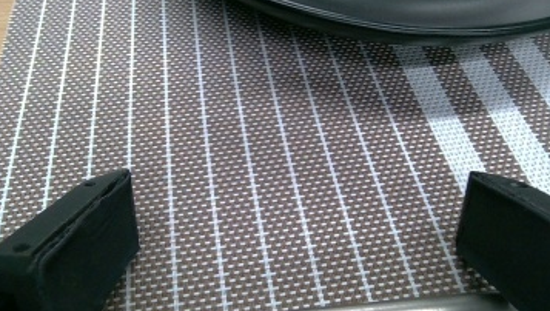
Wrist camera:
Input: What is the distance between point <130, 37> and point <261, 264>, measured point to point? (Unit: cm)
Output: About 10.3 centimeters.
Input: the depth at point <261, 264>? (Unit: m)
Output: About 0.092 meters.
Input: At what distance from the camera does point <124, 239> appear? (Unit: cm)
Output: It's roughly 7.7 centimeters from the lens.
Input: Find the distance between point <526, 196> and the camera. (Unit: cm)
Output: Point <526, 196> sits about 7.1 centimeters away.
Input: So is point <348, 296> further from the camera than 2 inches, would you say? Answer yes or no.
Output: Yes
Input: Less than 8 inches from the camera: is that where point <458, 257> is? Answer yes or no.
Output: Yes
